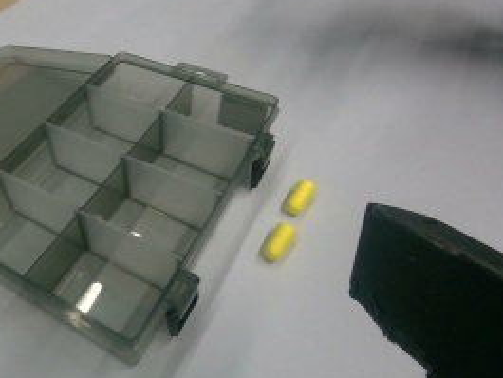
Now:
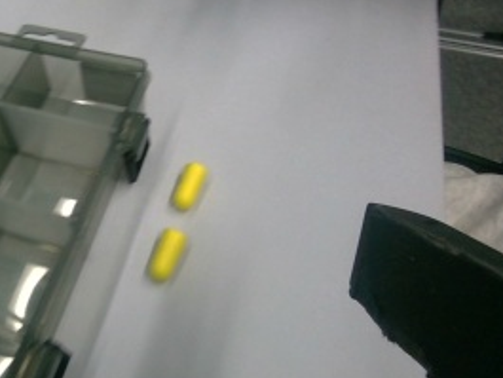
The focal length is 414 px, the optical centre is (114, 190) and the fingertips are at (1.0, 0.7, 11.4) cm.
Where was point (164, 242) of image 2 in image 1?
[277, 232]
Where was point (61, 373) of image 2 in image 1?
[193, 304]
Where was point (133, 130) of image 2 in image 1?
[264, 145]
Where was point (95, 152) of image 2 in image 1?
[233, 156]
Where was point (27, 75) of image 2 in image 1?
[180, 97]
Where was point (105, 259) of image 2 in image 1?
[225, 240]
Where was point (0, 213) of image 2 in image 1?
[152, 190]
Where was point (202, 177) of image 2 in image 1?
[311, 192]
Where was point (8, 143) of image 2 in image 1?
[158, 144]
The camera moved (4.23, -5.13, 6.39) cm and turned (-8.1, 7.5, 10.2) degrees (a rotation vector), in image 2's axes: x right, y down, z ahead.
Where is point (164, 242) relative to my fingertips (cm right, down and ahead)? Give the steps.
In image 1: (277, 232)
Lens distortion: small
With the camera's turn undone = (277, 232) rotated by (8.1, -7.5, -10.2) degrees = (217, 149)
Parallax in y = 149 - 242 = -93 px
Pixels from centre = 149 - 190 = -41 px
Depth = (focal length * move down - pixels from centre * move ahead) / parallax = (414 * (-5.13) - (-41) * 6.39) / (-93) = (-2123.82 - (-261.99)) / (-93) = -1861.83 / (-93) = 20.0 cm
Right of the camera = (x - centre x) * depth / focal length = (164 - 114) * 20.0 / 414 = 2.4 cm
Down from the camera = (y - centre y) * depth / focal length = (242 - 190) * 20.0 / 414 = 2.5 cm
From the fingertips = (right, down, depth) - fingertips = (2.4, 2.5, 20.0) - (1.0, 0.7, 11.4) = (1.4, 1.8, 8.6) cm
Would closing now pinch that exact spot? no
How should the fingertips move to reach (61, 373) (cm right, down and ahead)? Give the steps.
In image 1: (193, 304)
Lens distortion: small
With the camera's turn undone = (193, 304) rotated by (8.1, -7.5, -10.2) degrees = (150, 231)
Parallax in y = 231 - 373 = -142 px
Pixels from centre = 231 - 190 = 41 px
Depth = (focal length * move down - pixels from centre * move ahead) / parallax = (414 * (-5.13) - 41 * 6.39) / (-142) = (-2123.82 - 261.99) / (-142) = -2385.81 / (-142) = 16.8 cm
Right of the camera = (x - centre x) * depth / focal length = (61 - 114) * 16.8 / 414 = -2.2 cm
Down from the camera = (y - centre y) * depth / focal length = (373 - 190) * 16.8 / 414 = 7.4 cm
From the fingertips = (right, down, depth) - fingertips = (-2.2, 7.4, 16.8) - (1.0, 0.7, 11.4) = (-3.2, 6.7, 5.4) cm
Would closing now pinch that exact spot? no
